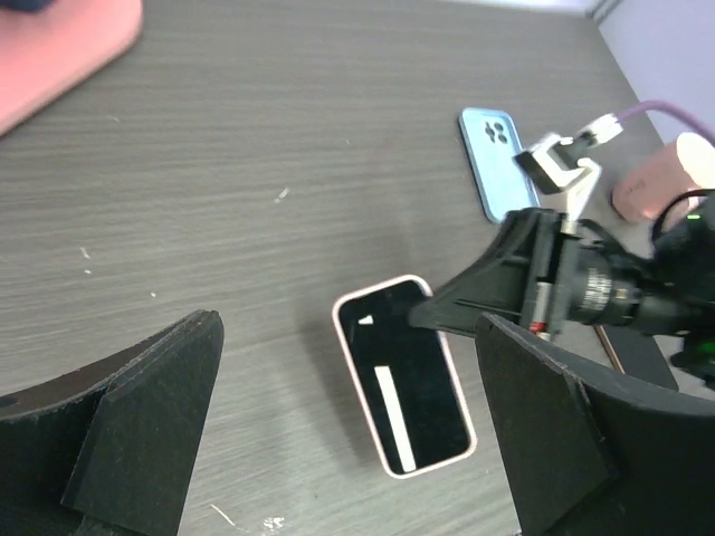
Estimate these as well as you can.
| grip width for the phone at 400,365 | 7.8cm |
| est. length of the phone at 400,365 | 14.7cm |
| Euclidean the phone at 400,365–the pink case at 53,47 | 42.7cm |
